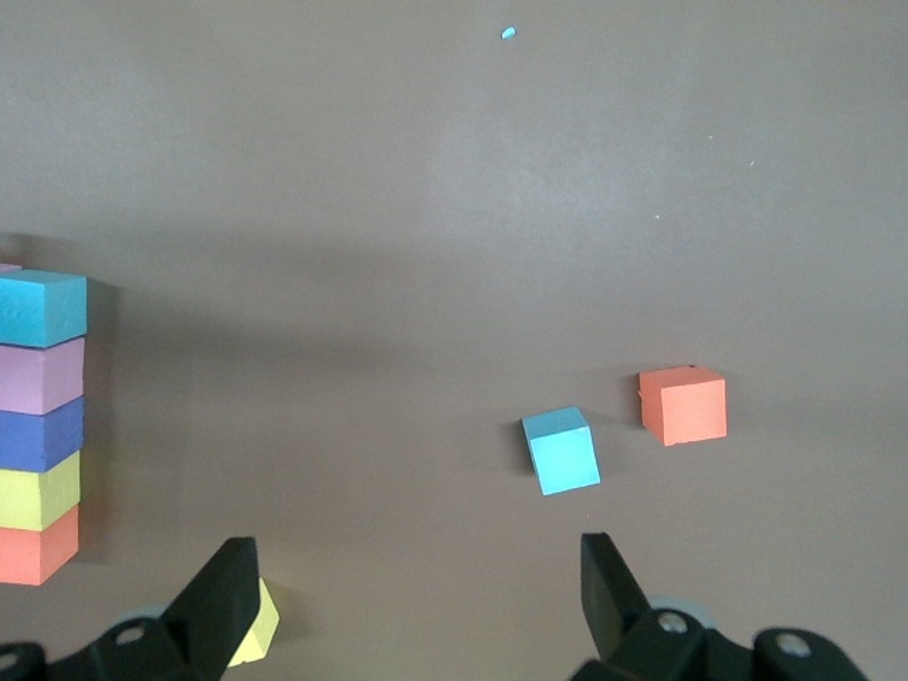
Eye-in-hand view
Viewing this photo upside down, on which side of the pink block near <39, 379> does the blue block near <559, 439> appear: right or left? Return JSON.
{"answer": "left"}
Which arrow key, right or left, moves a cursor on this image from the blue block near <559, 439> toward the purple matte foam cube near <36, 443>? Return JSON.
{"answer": "left"}
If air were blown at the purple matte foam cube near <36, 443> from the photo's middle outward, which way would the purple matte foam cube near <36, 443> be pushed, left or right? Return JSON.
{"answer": "left"}
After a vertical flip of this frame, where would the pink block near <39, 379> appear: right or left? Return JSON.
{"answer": "left"}
